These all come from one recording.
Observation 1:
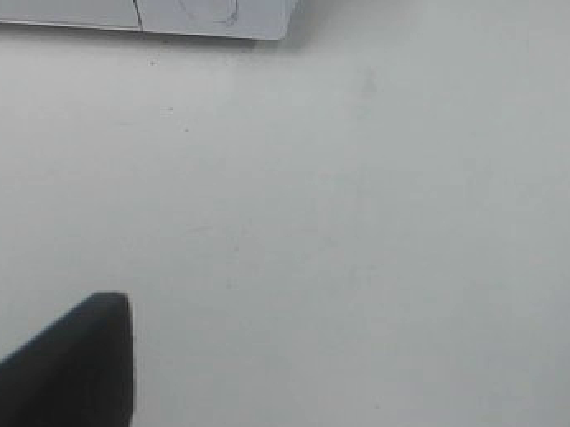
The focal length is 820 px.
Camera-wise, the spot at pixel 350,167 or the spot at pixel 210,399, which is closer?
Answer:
spot at pixel 210,399
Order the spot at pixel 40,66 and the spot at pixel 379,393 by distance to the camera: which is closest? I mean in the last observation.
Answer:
spot at pixel 379,393
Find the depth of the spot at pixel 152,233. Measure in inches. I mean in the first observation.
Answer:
17.6
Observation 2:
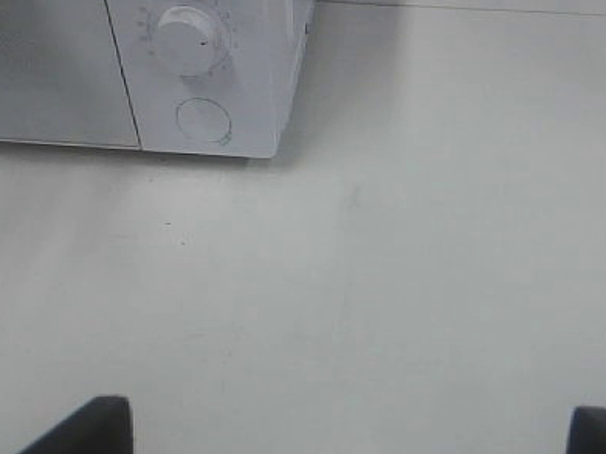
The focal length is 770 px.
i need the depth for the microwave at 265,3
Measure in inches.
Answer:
17.4
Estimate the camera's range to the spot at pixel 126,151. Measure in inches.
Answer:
22.0
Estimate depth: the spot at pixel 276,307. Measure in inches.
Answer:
17.7
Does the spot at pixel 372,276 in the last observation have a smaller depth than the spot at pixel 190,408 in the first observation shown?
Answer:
no
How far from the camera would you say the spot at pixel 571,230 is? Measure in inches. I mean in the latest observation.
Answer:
18.9
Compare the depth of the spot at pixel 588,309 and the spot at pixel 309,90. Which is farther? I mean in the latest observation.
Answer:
spot at pixel 309,90
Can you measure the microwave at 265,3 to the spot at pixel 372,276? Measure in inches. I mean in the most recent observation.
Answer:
6.6
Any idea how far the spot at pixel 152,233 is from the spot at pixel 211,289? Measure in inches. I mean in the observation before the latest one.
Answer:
2.0
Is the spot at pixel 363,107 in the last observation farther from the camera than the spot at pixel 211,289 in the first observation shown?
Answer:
yes
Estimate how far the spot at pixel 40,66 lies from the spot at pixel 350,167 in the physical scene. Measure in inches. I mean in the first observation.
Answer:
8.5
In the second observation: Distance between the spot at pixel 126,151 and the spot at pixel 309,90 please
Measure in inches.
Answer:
5.7
